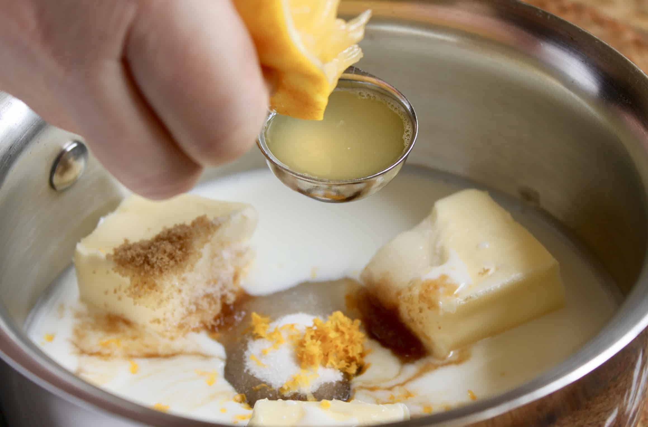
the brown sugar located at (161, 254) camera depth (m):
0.27
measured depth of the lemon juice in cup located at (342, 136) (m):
0.26
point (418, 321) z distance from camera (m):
0.27
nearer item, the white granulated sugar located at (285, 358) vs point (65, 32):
point (65, 32)
